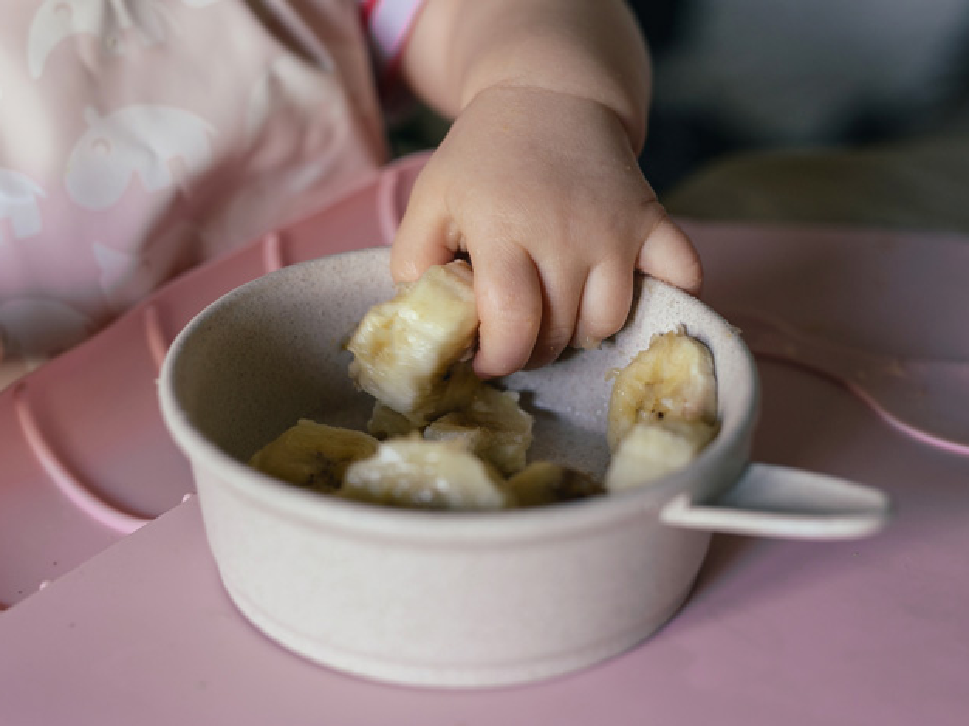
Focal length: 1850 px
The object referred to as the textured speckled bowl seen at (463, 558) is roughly 13.4 cm long.
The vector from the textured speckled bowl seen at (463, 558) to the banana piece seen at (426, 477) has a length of 2.6 cm.
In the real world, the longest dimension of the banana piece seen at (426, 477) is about 3.2 cm.
